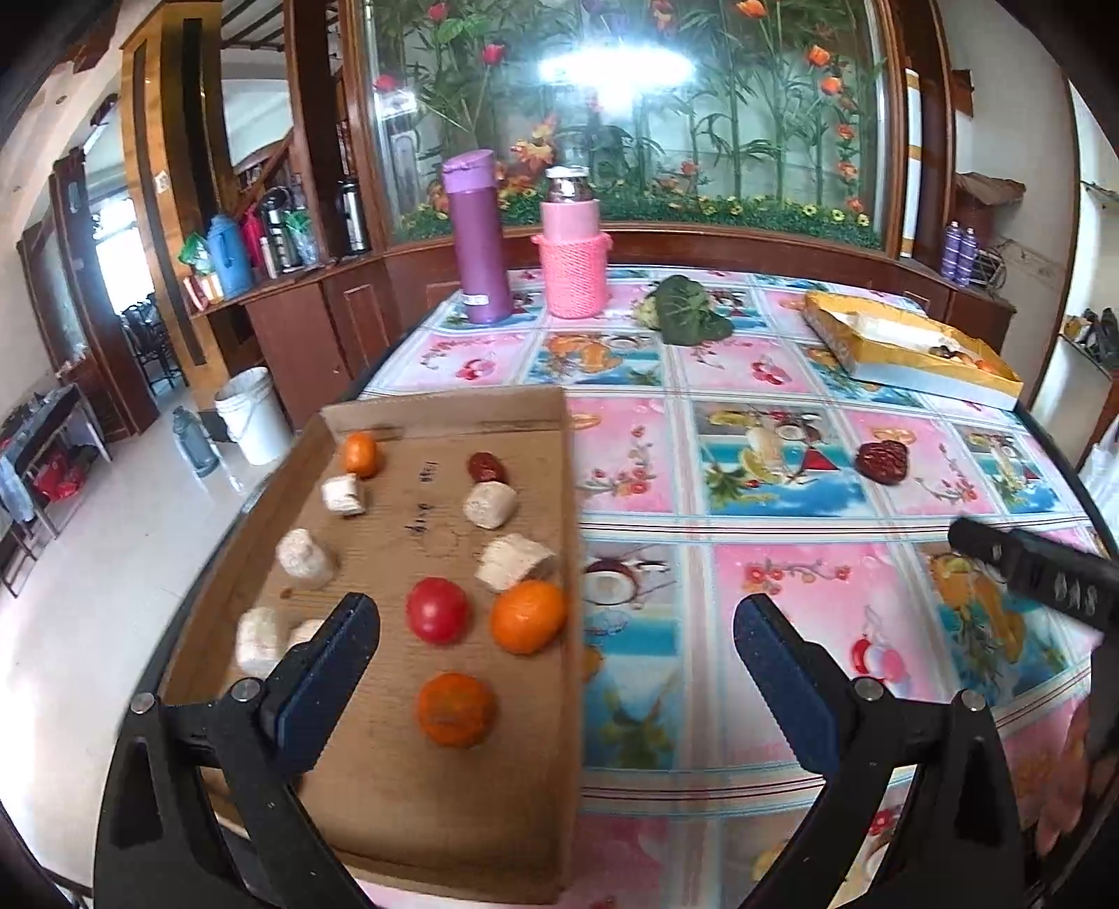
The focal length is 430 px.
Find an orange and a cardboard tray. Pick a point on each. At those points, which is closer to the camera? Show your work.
Orange: pixel (530, 613), depth: about 17.3 cm
Cardboard tray: pixel (480, 821), depth: about 12.8 cm
Depths: 12.8 < 17.3
Closer to the camera: cardboard tray
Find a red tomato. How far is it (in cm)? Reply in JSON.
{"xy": [437, 607], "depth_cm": 18.3}
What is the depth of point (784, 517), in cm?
24.2
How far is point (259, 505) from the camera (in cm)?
23.9
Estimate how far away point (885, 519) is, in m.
0.229
